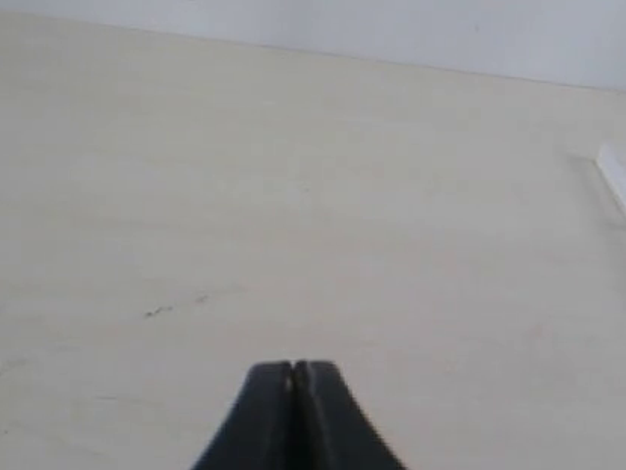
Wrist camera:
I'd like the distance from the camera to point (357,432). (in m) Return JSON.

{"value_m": 0.092}

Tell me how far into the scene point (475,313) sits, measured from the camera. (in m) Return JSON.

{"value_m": 0.424}

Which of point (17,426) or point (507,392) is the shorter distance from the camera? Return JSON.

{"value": "point (17,426)"}

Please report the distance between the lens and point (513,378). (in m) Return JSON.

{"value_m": 0.387}

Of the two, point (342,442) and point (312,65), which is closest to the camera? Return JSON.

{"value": "point (342,442)"}

